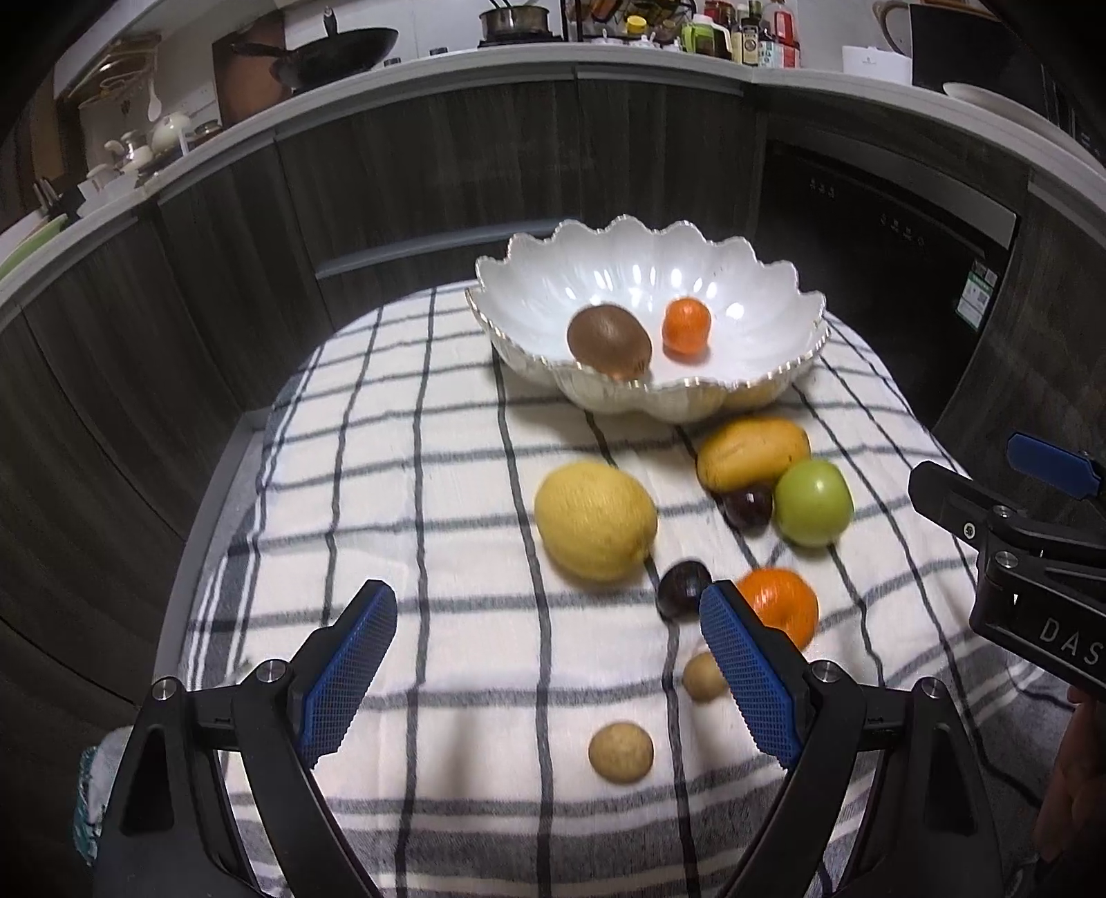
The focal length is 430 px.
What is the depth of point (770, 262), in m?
0.76
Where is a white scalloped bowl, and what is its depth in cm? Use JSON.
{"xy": [761, 298], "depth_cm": 33.5}
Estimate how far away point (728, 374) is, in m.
0.30
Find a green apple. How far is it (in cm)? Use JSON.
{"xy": [813, 503], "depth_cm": 19.1}
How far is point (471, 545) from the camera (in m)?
0.23
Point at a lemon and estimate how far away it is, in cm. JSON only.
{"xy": [595, 529], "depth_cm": 18.1}
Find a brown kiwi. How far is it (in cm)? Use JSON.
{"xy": [609, 340], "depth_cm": 27.2}
